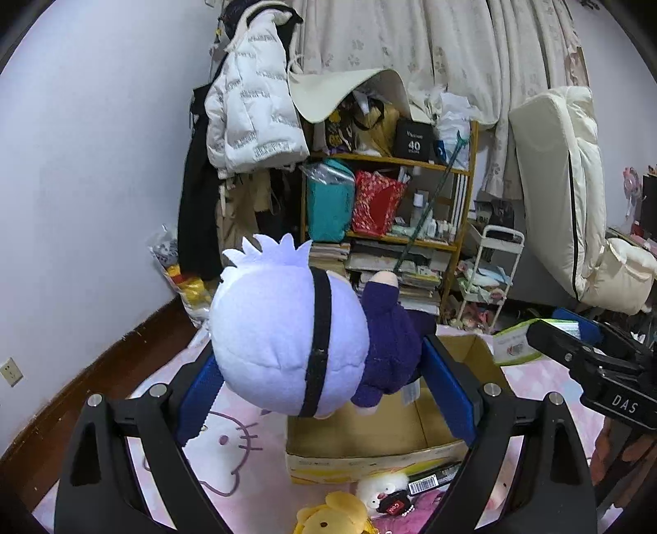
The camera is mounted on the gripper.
Looking at the pink bedspread at 230,431 and the plush doll at 283,337, what sits nearer the lens is the plush doll.
Depth-wise, of the spot at 184,172 and the spot at 214,116, the nearer is the spot at 214,116.
The image puts the spot at 329,49 at a depth of 90.4 centimeters.
Measured from the camera, the spot at 288,135 is 67.0 centimeters away.
In this image, the depth of the spot at 111,289 is roughly 75.5 centimeters.
Seen from the camera, the spot at 187,108 lies at a depth of 90.5 centimeters.
The camera's distance to the spot at 325,191 comes out to 93.2 centimeters.
